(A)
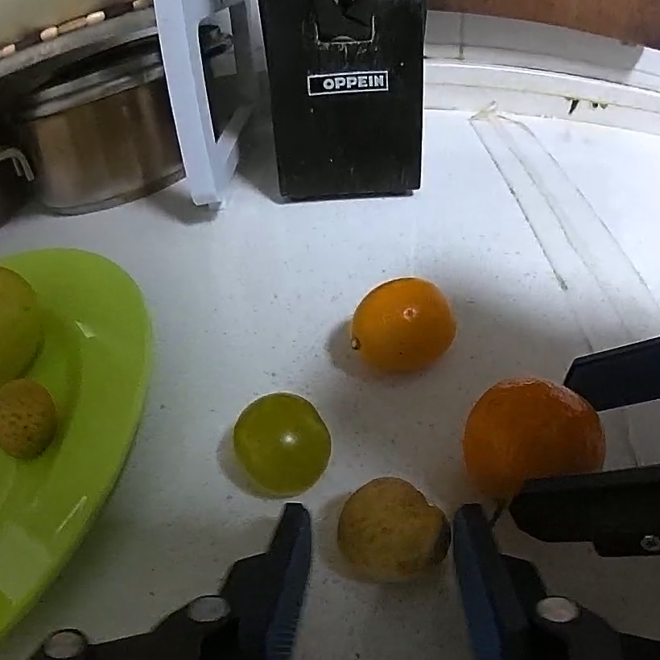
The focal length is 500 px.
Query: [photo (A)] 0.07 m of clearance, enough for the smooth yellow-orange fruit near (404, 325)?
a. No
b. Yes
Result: b. Yes
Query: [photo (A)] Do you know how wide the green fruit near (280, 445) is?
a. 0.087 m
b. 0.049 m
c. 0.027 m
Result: c. 0.027 m
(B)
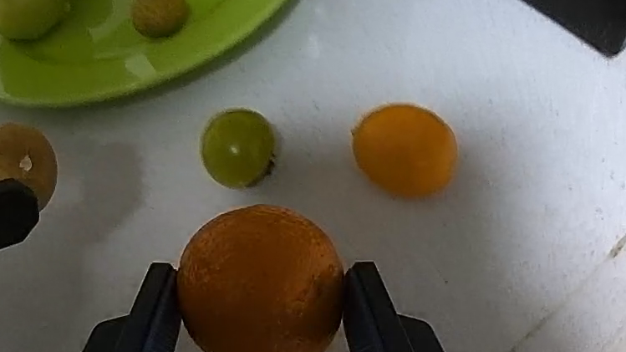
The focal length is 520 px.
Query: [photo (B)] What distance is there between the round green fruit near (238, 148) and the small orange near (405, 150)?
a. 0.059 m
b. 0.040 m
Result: a. 0.059 m
